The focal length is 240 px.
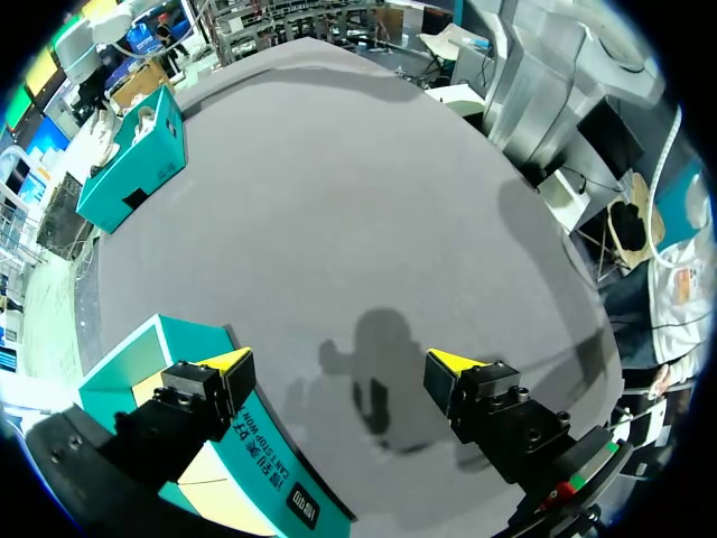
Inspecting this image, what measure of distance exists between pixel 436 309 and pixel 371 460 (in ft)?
0.756

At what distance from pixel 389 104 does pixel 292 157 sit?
25.9 centimetres

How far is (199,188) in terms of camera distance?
0.392 m

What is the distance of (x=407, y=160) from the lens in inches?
15.14

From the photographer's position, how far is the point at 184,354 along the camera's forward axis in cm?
18.4

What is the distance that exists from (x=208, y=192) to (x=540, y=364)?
667 mm

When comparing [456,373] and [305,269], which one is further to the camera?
[305,269]

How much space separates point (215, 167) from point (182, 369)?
18.90 inches

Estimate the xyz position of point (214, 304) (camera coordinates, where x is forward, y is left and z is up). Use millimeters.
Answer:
(319, 208, -55)

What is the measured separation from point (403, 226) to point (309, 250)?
0.143 metres

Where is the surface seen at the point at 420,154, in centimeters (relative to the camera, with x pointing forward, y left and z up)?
(38.9, -13.0, 21.1)

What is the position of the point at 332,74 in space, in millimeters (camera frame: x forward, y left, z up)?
(504, 52, 547)

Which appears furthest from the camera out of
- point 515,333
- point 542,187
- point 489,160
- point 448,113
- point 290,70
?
point 542,187

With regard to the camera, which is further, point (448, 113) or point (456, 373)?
point (448, 113)

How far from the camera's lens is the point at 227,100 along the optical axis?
502mm

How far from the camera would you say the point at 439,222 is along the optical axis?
34.4 cm

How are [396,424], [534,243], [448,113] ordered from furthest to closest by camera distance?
[448,113] > [534,243] > [396,424]

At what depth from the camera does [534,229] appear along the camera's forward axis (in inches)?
13.17

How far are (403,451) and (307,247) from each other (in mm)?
324

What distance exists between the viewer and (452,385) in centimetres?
8.0

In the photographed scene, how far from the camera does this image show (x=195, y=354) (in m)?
0.203

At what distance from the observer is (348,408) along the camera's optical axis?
0.269 metres

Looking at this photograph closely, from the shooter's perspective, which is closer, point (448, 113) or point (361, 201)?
point (361, 201)
